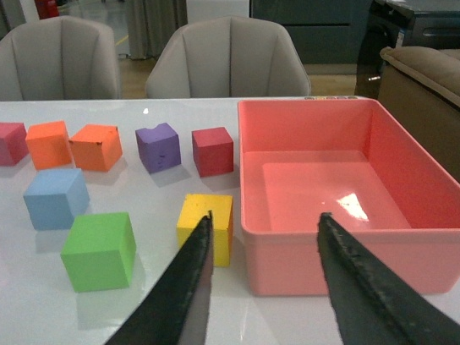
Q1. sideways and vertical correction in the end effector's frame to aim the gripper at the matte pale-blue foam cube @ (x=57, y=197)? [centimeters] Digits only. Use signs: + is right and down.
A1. -22.6, 20.7

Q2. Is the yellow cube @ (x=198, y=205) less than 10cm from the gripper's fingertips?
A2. no

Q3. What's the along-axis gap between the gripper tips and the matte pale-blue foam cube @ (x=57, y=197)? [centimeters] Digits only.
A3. 26.8

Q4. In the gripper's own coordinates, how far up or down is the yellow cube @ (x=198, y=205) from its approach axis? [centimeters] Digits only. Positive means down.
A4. 19.9

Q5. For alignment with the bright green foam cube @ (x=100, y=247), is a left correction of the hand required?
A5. yes

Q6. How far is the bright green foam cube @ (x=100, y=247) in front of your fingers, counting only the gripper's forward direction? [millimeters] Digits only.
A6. 177

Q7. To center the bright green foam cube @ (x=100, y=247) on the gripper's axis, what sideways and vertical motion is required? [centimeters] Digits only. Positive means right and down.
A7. -13.9, 20.0

